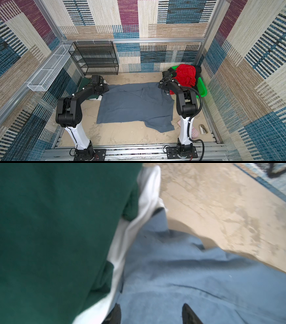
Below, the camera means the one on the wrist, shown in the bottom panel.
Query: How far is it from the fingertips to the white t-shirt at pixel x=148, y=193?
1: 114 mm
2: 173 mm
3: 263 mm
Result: 1
